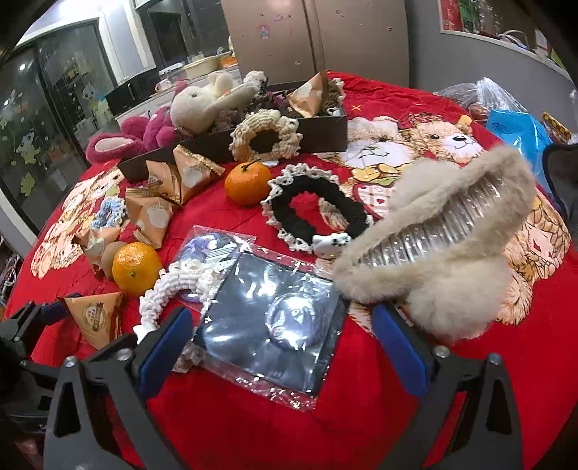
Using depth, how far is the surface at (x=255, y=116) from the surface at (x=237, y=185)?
7.4 centimetres
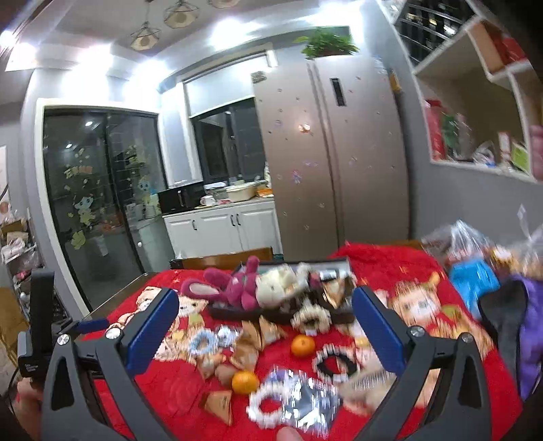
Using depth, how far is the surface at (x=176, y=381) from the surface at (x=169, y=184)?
248.5 centimetres
